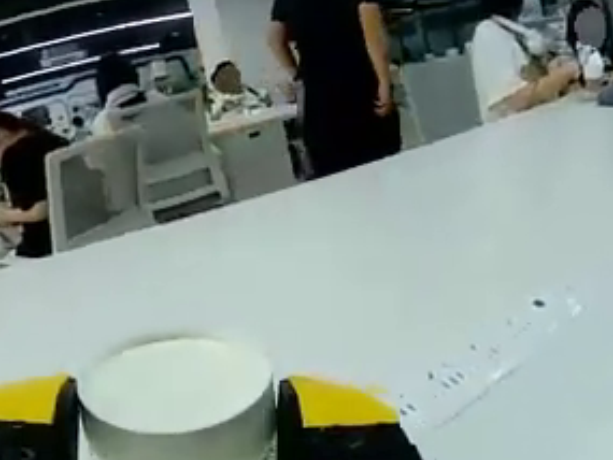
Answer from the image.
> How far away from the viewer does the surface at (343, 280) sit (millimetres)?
451 millimetres
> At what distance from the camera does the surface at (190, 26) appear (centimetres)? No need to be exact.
533 centimetres
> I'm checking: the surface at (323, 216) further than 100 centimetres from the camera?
no
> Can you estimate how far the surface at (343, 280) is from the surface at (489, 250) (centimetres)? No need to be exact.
16 centimetres
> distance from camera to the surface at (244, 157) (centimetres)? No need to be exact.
287 centimetres
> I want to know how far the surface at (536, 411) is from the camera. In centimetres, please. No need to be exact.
23 centimetres
